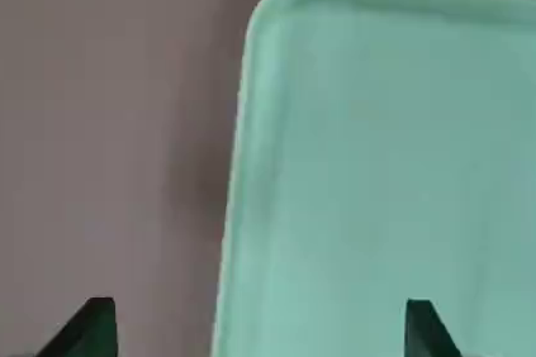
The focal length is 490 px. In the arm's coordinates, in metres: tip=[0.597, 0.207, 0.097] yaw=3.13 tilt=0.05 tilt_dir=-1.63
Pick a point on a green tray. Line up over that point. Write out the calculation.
Green tray: pixel (469, 150)
Where the gripper would land: (275, 236)
Gap right in the image ≈ 0.094 m
Gap up in the image ≈ 0.043 m
Image right, in the arm's axes = (cos(yaw), sin(yaw)) = (cos(3.13), sin(3.13)) = (-1.000, 0.012)
Image up, in the arm's axes = (-sin(yaw), cos(yaw)) = (-0.012, -1.000)
Move = gap right × image right + gap up × image up = 0.094 × (-1.000, 0.012) + 0.043 × (-0.012, -1.000) = (-0.095, -0.042) m
Target = tip + move = (0.597, 0.207) + (-0.095, -0.042) = (0.502, 0.165) m
Distance to move = √((-0.095)² + (-0.042)²) = 0.104 m
Lined up to begin with (within 0.02 m)? 0.104 ≥ 0.02, so no
